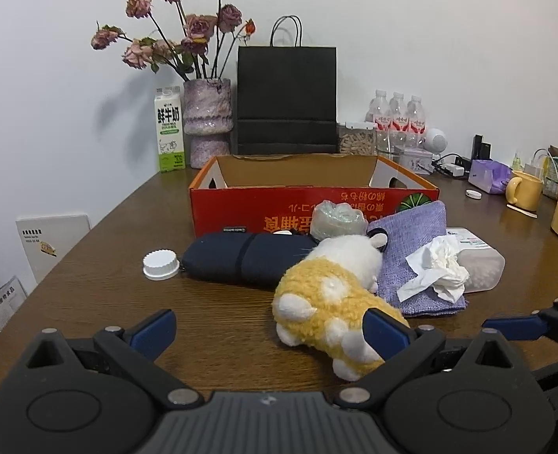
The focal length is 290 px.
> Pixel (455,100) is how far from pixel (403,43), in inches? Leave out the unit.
10.5
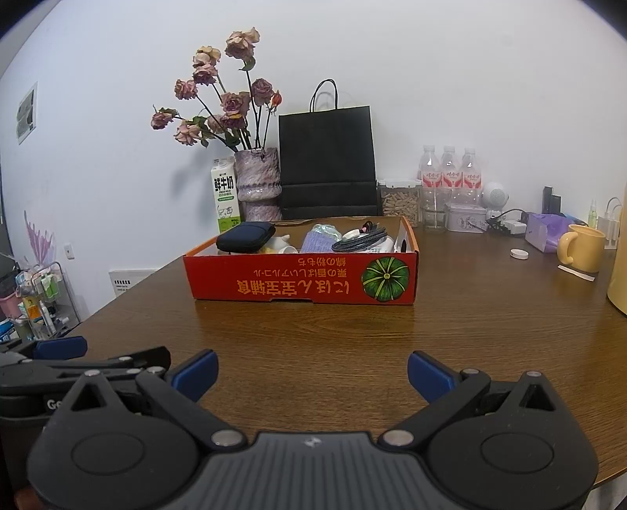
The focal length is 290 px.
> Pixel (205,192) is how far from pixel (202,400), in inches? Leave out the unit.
34.8
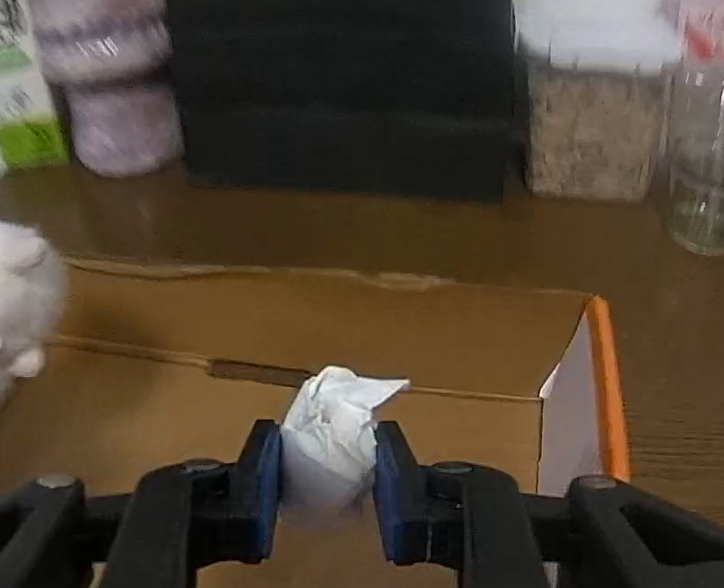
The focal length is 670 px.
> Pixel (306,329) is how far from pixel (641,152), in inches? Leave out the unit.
11.3
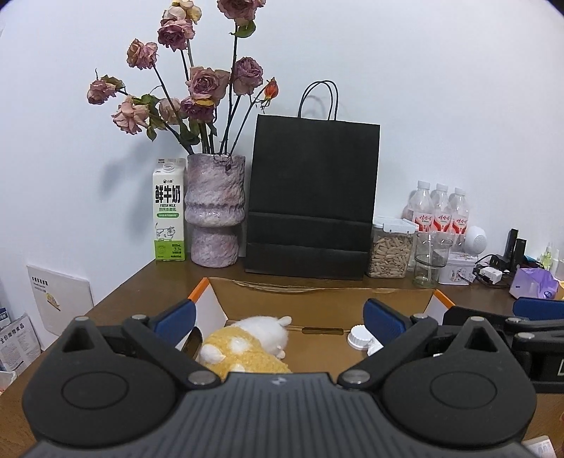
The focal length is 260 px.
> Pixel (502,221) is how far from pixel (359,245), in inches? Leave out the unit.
21.8
